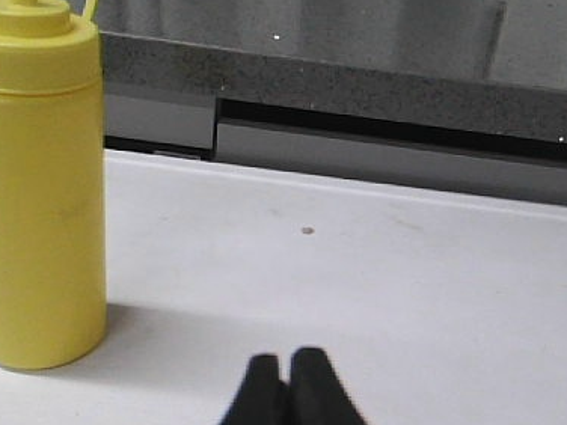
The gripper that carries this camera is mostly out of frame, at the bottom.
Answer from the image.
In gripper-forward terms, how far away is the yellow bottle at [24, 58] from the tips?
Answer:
194 mm forward.
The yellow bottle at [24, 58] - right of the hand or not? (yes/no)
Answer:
No
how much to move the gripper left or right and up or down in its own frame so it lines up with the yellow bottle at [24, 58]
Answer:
107 mm left; 23 mm up.
